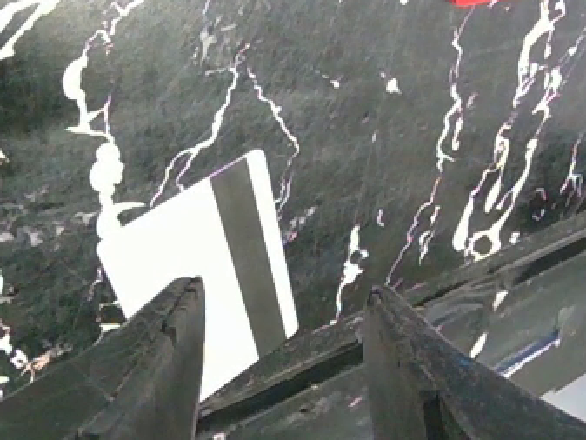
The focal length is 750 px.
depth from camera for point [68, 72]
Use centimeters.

16 cm

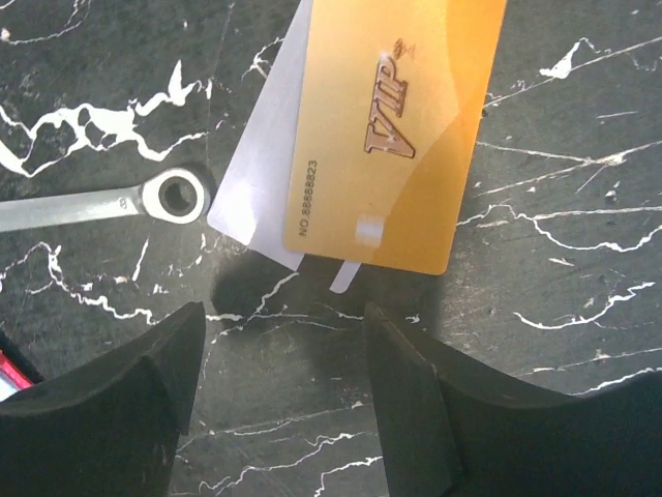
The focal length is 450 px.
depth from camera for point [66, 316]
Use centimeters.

17 cm

